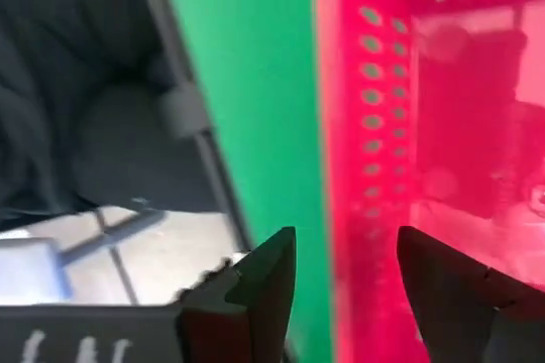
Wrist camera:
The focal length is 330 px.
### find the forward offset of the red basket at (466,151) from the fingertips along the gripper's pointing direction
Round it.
Approx. 3 centimeters.

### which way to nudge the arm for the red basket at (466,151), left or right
It's right for the red basket at (466,151).

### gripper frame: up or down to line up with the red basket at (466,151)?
Go up.

